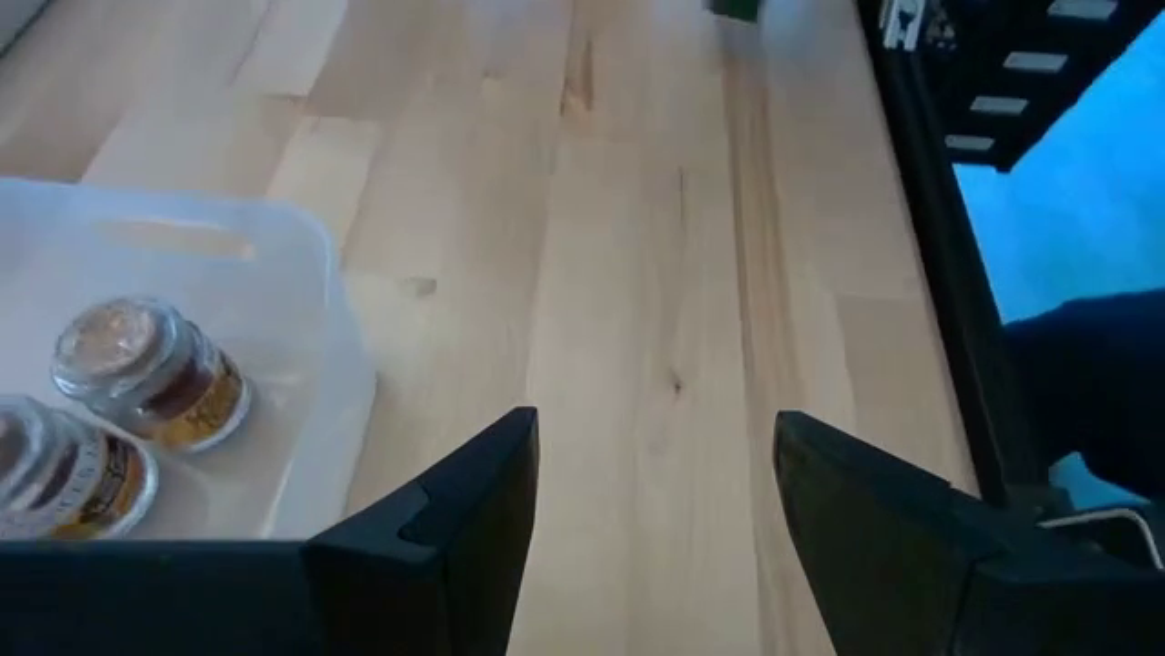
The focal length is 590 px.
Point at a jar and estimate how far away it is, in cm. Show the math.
Location: (139, 365)
Edge pixels: (120, 425), (187, 321)
Apparent size = sqrt((187 - 120)^2 + (425 - 321)^2) = 124 px
Real size ≈ 4.0 cm
Distance = focal length * real size / apparent size = 590 * 4.0 / 124 = 19.0 cm
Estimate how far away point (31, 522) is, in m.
0.179
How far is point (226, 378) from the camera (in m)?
0.219
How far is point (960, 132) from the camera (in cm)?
50.8
